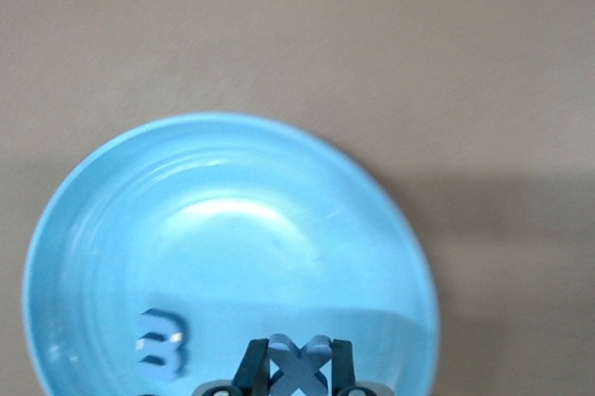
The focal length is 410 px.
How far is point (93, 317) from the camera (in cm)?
21.9
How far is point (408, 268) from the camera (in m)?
0.183
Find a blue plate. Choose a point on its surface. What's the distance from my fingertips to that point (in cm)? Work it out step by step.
Where the fingertips would meet: at (298, 379), depth ≈ 16.4 cm
Blue plate: at (209, 232), depth ≈ 20.8 cm
Ahead = object depth - fingertip depth = 20.8 - 16.4 = 4.4 cm
Right of the fingertips ≈ -4.8 cm
Down from the fingertips ≈ -5.8 cm
Straight-line distance = √(ahead² + right² + down²) = √(4.4² + (-4.8)² + (-5.8)²) = 8.7 cm
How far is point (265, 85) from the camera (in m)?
0.199
